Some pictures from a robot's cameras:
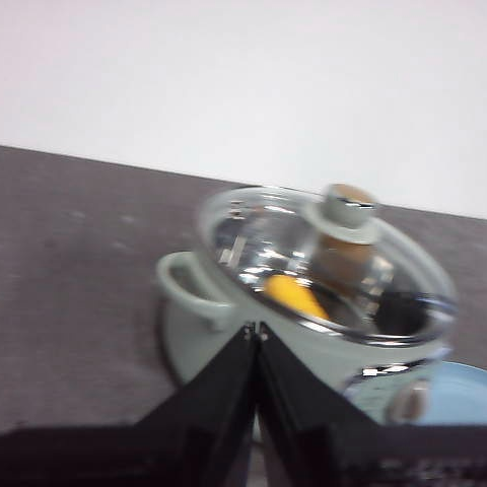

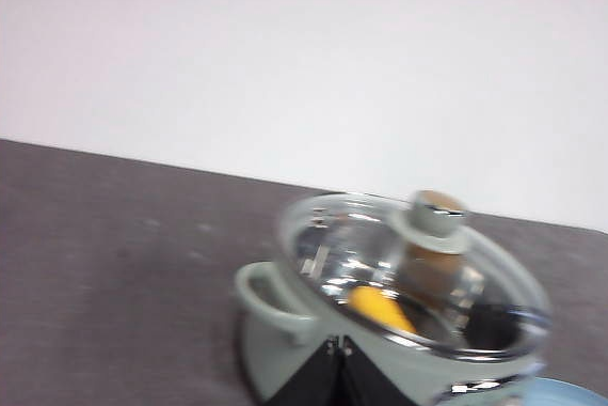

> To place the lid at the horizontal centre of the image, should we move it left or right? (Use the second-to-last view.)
left
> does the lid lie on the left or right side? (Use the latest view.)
right
